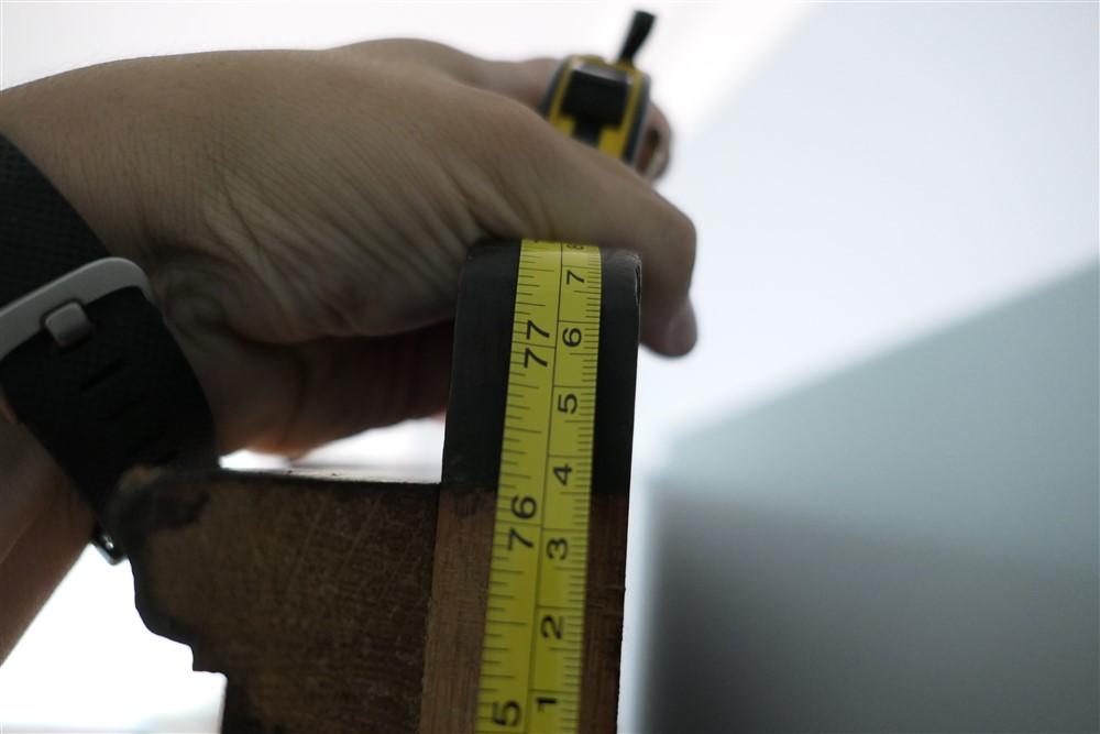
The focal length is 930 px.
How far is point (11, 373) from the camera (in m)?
0.154
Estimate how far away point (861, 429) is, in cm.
19.5
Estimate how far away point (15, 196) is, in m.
0.154
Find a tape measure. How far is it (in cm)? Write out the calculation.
Position in the image: (603, 97)
Edge pixels: (584, 142), (640, 11)
Size in pixels = sqrt((640 - 584)^2 + (142 - 11)^2) = 142 px
Physical size: about 3.6 cm
Distance = focal length * physical size / size in pixels = 930 * 3.6 / 142 = 23.6 cm
